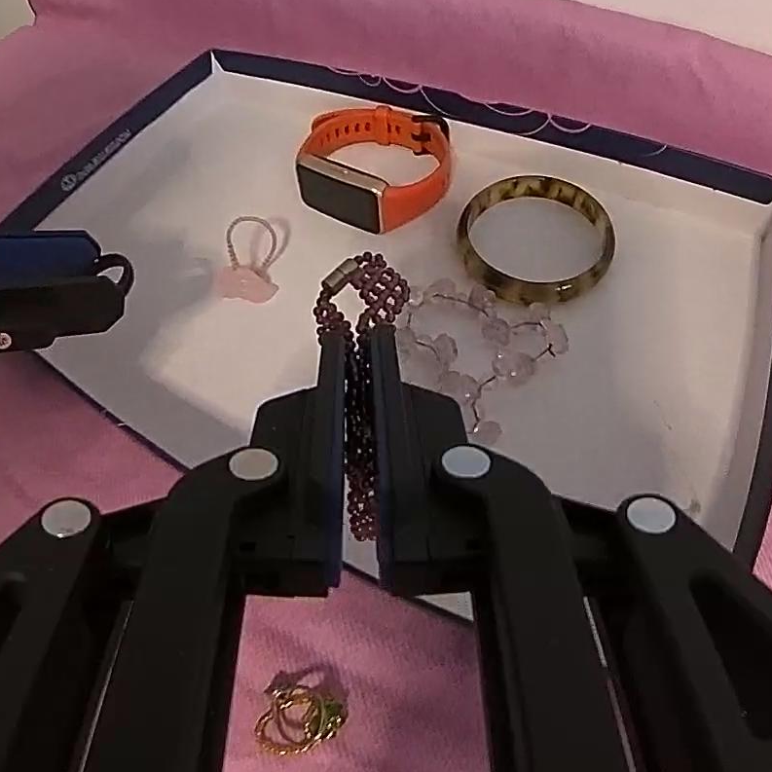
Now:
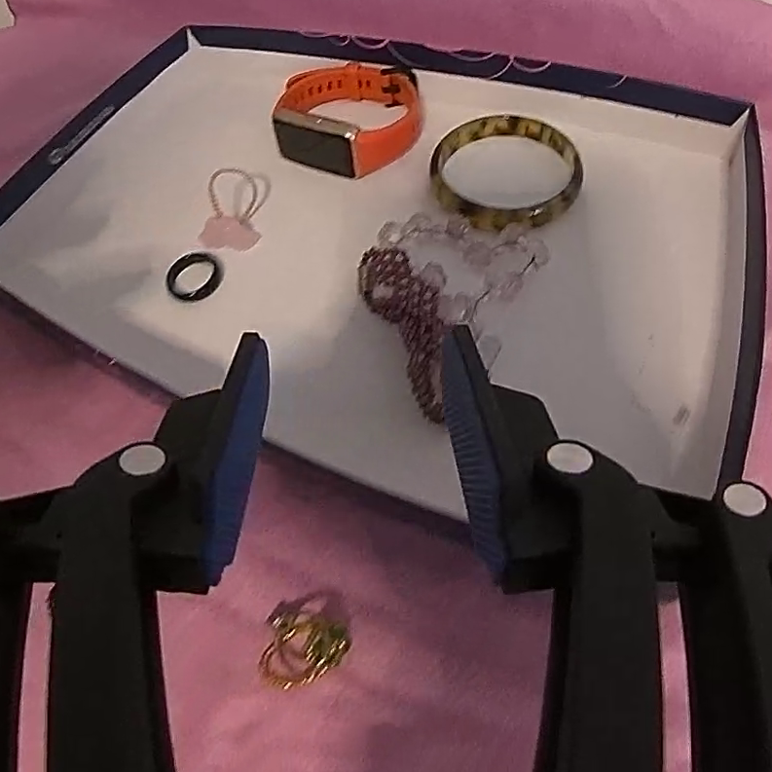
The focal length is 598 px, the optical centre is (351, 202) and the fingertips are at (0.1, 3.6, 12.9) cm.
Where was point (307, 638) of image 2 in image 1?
[305, 709]
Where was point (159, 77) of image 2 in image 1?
[179, 102]
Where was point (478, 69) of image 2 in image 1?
[514, 124]
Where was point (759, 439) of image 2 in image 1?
[770, 536]
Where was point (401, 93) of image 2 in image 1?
[431, 143]
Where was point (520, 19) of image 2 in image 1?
[560, 71]
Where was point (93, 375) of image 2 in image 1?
[100, 424]
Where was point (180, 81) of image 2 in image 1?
[202, 110]
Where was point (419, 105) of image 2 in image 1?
[449, 158]
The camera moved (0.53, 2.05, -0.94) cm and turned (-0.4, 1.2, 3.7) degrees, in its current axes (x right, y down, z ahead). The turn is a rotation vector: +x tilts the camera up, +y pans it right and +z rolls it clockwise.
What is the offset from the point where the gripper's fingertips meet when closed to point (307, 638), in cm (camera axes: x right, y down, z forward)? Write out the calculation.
Match in image 1: (305, 709)
Lens distortion: too large to triangulate
Depth by eye: about 12.8 cm
Right of the camera: about -1.2 cm
Down from the camera: about 11.6 cm
Offset = (right, down, depth) - fingertips = (-1.2, 11.6, 12.8) - (0.1, 3.6, 12.9) = (-1.3, 8.0, -0.1) cm
If I closed now, would that point be between the fingertips? no
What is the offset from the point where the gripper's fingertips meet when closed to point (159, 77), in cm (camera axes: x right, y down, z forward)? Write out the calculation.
Match in image 1: (179, 102)
Lens distortion: too large to triangulate
Depth by eye: about 31.8 cm
Right of the camera: about -10.8 cm
Down from the camera: about -7.0 cm
Offset = (right, down, depth) - fingertips = (-10.8, -7.0, 31.8) - (0.1, 3.6, 12.9) = (-10.9, -10.6, 18.9) cm
If I closed now, would that point be between the fingertips? no
